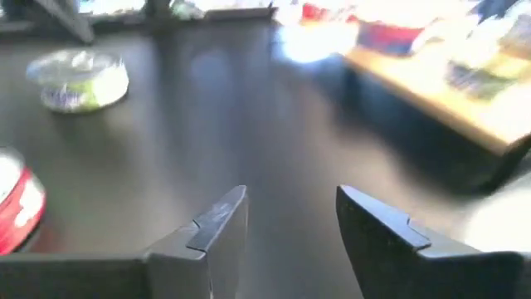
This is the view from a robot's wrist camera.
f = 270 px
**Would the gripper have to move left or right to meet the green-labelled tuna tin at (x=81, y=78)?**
My answer: left.

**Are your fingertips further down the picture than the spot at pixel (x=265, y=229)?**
No.

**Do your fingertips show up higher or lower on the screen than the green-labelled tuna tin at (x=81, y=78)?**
In the camera image, the fingertips appear lower than the green-labelled tuna tin at (x=81, y=78).

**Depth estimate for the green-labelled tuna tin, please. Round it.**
27 centimeters.

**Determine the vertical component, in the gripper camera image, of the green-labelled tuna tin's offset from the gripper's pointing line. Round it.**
Around 3 centimeters up, I think.

